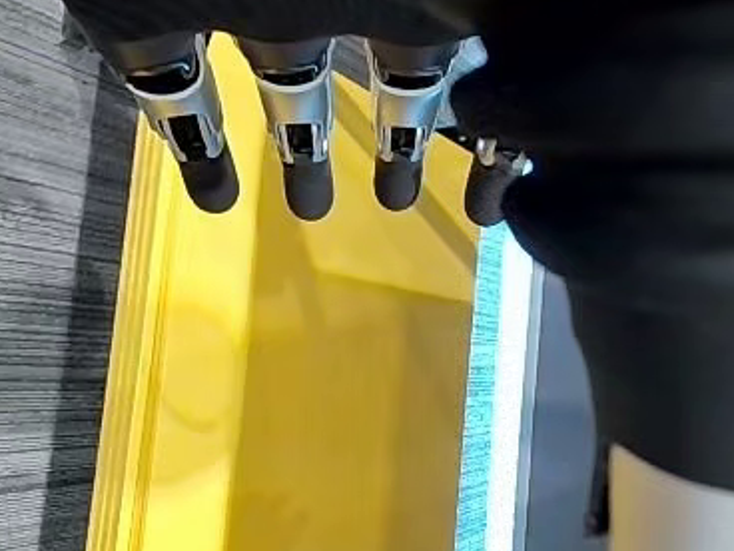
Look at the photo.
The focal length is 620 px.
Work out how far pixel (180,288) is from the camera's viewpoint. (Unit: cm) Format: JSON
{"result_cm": 42.2}
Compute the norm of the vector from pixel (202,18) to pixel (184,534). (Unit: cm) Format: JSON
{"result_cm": 39.8}
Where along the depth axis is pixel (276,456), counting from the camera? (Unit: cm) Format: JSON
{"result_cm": 48.0}
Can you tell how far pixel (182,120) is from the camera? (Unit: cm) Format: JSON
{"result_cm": 14.4}
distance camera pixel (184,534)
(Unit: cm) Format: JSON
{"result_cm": 41.2}
